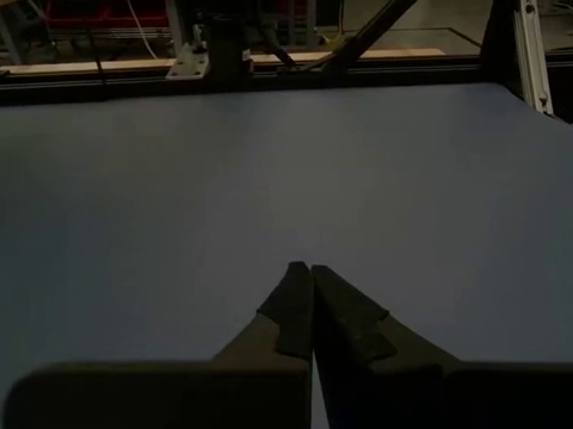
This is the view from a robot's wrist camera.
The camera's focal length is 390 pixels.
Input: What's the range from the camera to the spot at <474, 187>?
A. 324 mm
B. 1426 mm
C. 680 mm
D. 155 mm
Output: A
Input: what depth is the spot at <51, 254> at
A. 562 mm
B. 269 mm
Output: B
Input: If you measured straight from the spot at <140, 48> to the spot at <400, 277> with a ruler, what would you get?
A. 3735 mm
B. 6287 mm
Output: A
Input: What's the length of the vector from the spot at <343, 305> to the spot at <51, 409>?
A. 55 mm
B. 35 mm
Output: A
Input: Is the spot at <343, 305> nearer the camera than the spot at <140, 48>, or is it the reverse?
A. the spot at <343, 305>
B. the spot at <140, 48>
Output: A
